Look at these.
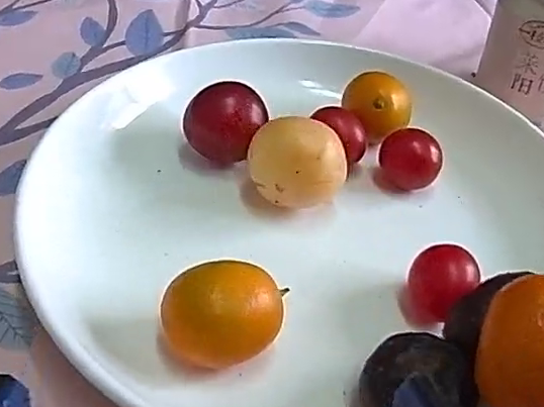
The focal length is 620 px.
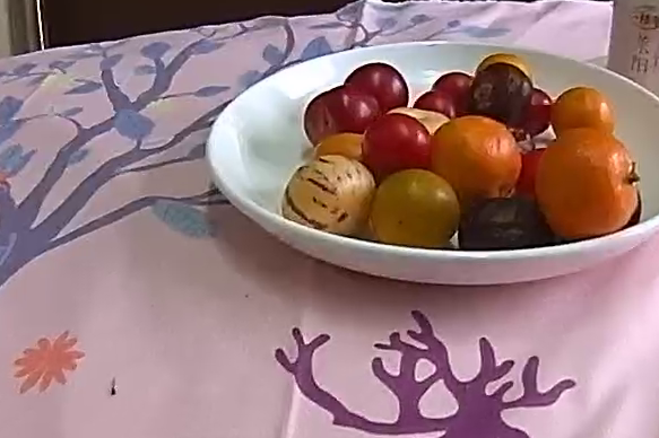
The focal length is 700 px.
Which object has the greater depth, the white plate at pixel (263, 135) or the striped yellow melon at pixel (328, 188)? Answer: The white plate
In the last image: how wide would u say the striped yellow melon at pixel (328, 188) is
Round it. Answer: Around 3 centimetres
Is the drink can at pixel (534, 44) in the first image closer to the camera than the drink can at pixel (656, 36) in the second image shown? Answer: Yep
